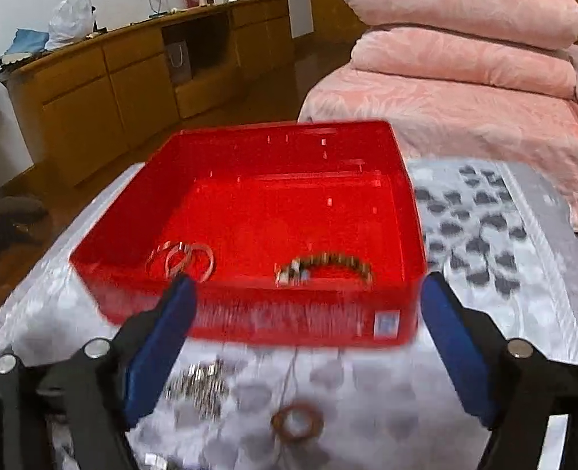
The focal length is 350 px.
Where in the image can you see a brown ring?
[296, 422]

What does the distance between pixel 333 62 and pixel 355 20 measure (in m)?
1.075

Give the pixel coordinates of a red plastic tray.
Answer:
(388, 152)

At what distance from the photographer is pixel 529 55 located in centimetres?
62.4

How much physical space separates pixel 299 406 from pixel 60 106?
156.6 centimetres

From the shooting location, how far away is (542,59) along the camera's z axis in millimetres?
613

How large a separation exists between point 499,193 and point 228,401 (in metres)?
0.324

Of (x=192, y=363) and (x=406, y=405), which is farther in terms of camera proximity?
(x=192, y=363)

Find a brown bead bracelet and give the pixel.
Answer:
(326, 262)

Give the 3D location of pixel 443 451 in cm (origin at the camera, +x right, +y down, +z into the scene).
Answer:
(8.3, 12.6, 15.8)

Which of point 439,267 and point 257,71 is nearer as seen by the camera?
point 439,267

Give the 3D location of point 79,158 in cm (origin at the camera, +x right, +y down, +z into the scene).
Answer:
(-97.5, -32.2, 139.6)

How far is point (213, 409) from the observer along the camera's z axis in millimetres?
202

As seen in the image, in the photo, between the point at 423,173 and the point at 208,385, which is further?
the point at 423,173

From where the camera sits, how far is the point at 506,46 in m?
0.646

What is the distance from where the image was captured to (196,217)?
36.8 cm

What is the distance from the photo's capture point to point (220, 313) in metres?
0.214

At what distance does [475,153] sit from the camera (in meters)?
0.632

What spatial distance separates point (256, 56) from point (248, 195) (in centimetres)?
223.7

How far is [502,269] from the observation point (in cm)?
25.0

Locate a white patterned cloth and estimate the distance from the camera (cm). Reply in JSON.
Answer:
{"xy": [497, 214], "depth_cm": 30.2}
